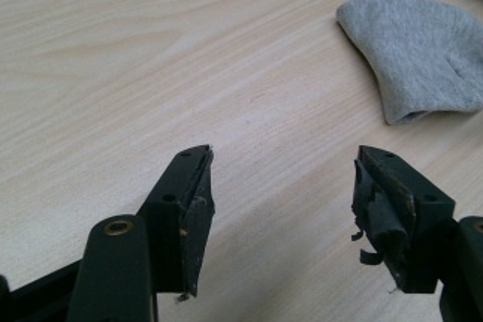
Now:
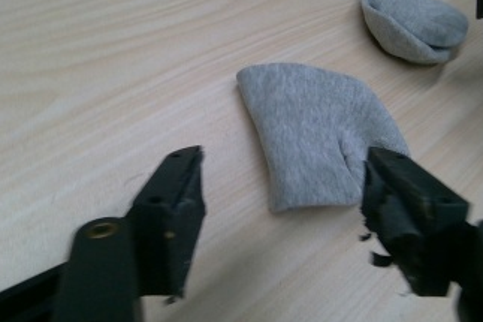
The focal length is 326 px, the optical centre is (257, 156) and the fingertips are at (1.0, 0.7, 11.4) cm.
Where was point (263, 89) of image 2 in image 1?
[367, 18]
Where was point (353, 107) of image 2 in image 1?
[455, 31]
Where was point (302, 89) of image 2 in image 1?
[405, 15]
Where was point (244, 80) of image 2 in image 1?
[346, 13]
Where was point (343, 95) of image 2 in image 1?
[444, 20]
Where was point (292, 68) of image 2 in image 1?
out of view
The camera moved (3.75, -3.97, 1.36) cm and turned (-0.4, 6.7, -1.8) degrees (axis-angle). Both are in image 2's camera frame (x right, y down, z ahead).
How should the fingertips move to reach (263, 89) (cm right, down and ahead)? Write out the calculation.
In image 1: (367, 18)
Lens distortion: small
Corrected for the turn = (367, 18) rotated by (0.4, -6.7, 1.8) degrees = (330, 23)
Shift in x = 330 − 263 = 67 px
Pixels from centre = 330 − 257 = 73 px
Depth = (focal length × move right − pixels from centre × move ahead) / shift = (326 × 3.75 − 73 × 1.36) / 67 = (1222.5 − 99.28) / 67 = 1123.22 / 67 = 16.8 cm
Right of the camera = (x − centre x) × depth / focal length = (263 − 257) × 16.8 / 326 = 0.3 cm
Down from the camera = (y − centre y) × depth / focal length = (89 − 156) × 16.8 / 326 = -3.5 cm
From the fingertips = (right, down, depth) − fingertips = (0.3, -3.5, 16.8) − (1.0, 0.7, 11.4) = (-0.7, -4.2, 5.4) cm
Between the fingers? no
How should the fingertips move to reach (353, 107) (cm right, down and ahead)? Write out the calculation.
In image 1: (455, 31)
Lens distortion: small
Corrected for the turn = (455, 31) rotated by (0.4, -6.7, 1.8) degrees = (410, 41)
Shift in y = 41 − 107 = -66 px
Pixels from centre = 41 − 156 = -115 px
Depth = (focal length × move down − pixels from centre × move ahead) / shift = (326 × (-3.97) − (-115) × 1.36) / (-66) = (-1294.22 − (-156.4)) / (-66) = -1137.82 / (-66) = 17.2 cm
Right of the camera = (x − centre x) × depth / focal length = (353 − 257) × 17.2 / 326 = 5.1 cm
Down from the camera = (y − centre y) × depth / focal length = (107 − 156) × 17.2 / 326 = -2.6 cm
From the fingertips = (right, down, depth) − fingertips = (5.1, -2.6, 17.2) − (1.0, 0.7, 11.4) = (4.1, -3.3, 5.8) cm
Between the fingers? no
